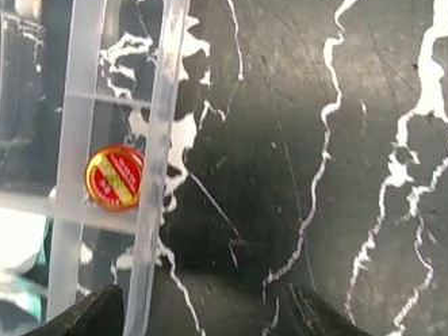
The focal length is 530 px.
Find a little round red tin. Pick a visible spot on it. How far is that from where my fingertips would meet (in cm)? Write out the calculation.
Where the fingertips would meet: pixel (199, 294), depth: about 14.9 cm
Little round red tin: pixel (114, 171), depth: about 20.6 cm
Forward = object depth - fingertip depth = 20.6 - 14.9 = 5.7 cm
Right of the fingertips: about -3.6 cm
Down from the fingertips: about -4.1 cm
Straight-line distance = sqrt(forward^2 + right^2 + down^2) = sqrt(5.7^2 + (-3.6)^2 + (-4.1)^2) = 7.9 cm
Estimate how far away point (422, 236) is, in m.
0.210
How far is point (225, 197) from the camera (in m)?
0.214
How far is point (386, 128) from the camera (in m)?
0.203
